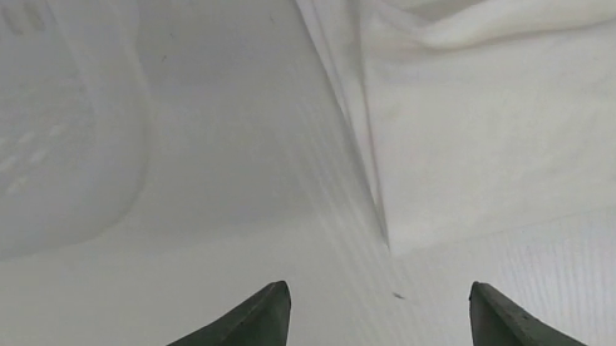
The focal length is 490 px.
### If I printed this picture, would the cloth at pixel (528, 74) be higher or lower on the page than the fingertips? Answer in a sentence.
The cloth at pixel (528, 74) is higher in the picture.

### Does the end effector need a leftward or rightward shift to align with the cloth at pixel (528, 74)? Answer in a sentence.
I'd say right.

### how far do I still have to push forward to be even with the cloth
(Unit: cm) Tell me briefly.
10.4 centimeters along the approach axis.

